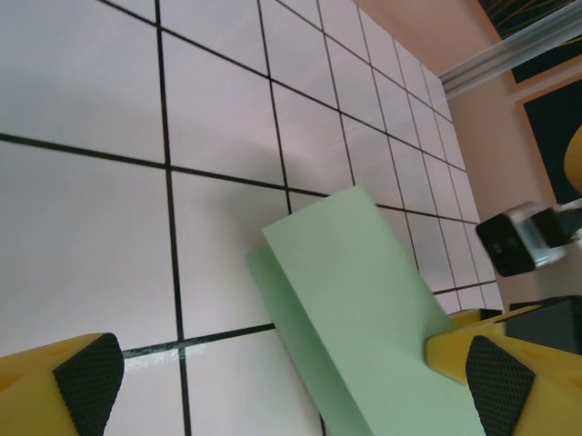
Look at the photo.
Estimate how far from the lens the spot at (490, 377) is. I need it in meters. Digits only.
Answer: 0.084
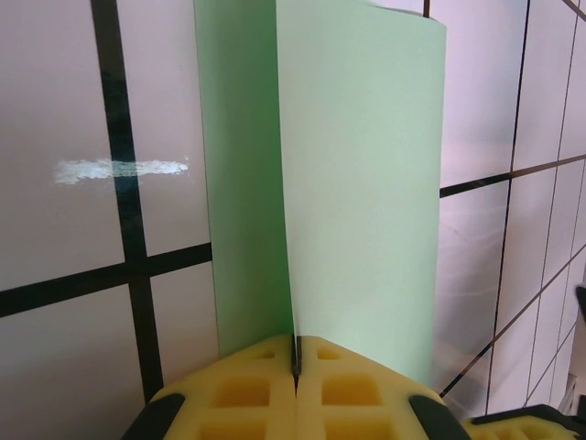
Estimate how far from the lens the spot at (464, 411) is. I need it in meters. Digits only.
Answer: 0.201
